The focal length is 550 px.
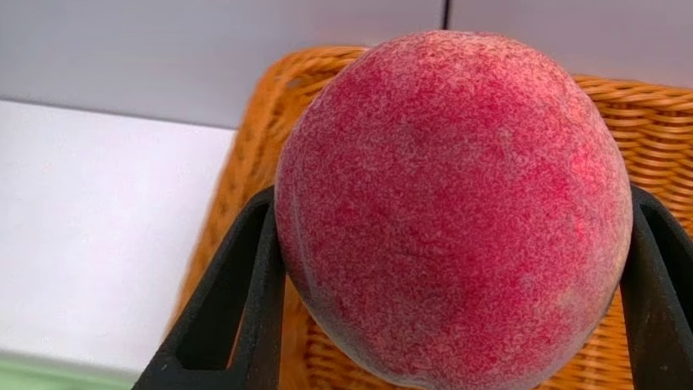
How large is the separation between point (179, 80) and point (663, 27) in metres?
0.264

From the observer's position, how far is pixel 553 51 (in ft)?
0.861

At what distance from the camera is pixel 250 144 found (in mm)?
255

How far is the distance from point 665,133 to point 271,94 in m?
0.193

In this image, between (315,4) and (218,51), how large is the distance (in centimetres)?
7.1

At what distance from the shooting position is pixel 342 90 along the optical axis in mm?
102

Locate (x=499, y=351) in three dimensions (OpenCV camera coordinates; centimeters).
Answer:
(2.6, 2.6, 8.9)

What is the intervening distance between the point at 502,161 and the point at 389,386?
0.684ft

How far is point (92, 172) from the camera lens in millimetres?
365

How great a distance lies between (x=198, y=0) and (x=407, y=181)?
0.778 feet

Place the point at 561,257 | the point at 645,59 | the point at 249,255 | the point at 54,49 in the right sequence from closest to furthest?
the point at 561,257 → the point at 249,255 → the point at 645,59 → the point at 54,49

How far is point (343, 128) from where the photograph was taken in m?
0.097

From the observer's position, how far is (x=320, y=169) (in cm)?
9.8

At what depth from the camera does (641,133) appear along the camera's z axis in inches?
10.40

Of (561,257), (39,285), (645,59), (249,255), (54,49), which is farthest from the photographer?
(54,49)

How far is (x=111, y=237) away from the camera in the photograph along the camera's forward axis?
339 millimetres

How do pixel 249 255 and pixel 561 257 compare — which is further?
pixel 249 255

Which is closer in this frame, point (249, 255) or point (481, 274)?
point (481, 274)

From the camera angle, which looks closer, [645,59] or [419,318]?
[419,318]

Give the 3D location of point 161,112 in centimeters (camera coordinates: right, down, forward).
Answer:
(-11.9, -5.3, 37.6)

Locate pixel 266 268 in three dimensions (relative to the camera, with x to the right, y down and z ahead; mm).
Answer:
(-14, 13, 101)

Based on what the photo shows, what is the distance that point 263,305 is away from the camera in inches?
3.68

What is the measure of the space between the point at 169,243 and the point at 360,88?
0.261m
